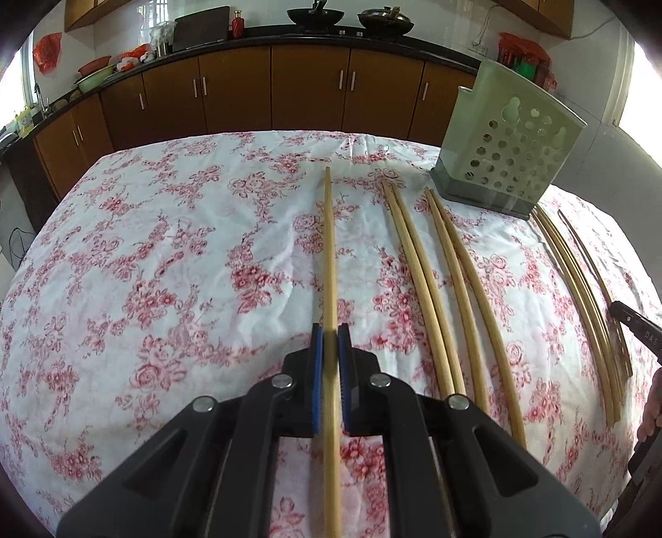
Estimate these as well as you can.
- depth of the point at column 164, row 110: 100.1 cm
- floral tablecloth position in the image: column 166, row 248
- pale green perforated utensil holder (x, y): column 507, row 141
